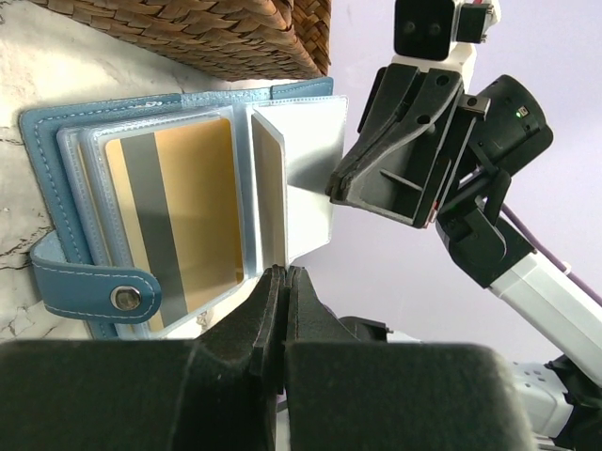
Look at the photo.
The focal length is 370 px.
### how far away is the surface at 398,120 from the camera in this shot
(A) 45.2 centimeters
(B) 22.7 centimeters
B

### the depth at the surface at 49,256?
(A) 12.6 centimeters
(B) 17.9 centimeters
A

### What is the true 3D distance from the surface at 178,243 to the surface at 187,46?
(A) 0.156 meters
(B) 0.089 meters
B

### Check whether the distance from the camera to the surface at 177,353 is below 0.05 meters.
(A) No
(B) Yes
B

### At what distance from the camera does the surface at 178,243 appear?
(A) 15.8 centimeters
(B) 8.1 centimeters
A

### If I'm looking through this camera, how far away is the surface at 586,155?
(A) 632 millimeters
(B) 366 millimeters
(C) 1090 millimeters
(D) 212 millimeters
A

